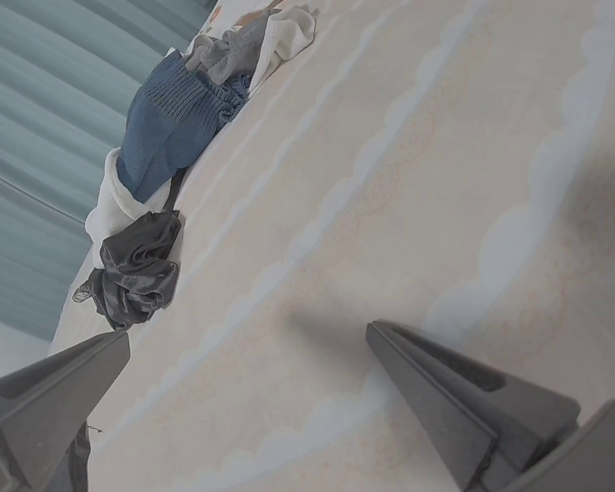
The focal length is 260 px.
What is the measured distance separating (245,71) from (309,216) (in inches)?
9.61

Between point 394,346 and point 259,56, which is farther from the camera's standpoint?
point 259,56

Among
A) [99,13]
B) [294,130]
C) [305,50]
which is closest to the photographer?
[294,130]

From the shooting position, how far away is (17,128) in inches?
32.18

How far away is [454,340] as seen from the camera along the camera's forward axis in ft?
0.262

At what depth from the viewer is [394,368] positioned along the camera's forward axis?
0.083 meters

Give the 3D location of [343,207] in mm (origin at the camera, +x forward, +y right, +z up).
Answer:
(131, 18, 18)

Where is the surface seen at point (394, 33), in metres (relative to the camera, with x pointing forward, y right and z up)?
(0.147, 0.068, 0.139)

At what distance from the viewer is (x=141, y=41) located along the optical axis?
0.935 m

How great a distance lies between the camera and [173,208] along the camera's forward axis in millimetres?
323

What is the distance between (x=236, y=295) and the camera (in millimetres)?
162

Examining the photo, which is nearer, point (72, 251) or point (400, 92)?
point (400, 92)

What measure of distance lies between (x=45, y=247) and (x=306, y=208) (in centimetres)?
216.0

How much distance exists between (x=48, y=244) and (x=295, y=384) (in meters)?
2.151

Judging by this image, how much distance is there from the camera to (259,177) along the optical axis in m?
0.198

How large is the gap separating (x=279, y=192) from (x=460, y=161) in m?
0.109

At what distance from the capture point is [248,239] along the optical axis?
177 millimetres

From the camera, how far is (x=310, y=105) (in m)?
0.187

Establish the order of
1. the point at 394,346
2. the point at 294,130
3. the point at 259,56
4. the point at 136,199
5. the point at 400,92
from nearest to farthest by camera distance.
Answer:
1. the point at 394,346
2. the point at 400,92
3. the point at 294,130
4. the point at 259,56
5. the point at 136,199

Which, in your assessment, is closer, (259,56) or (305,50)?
(305,50)

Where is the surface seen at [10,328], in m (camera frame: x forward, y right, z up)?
(1.492, -2.697, -0.962)

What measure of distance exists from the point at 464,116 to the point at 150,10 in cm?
160.2

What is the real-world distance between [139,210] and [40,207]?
1711 millimetres
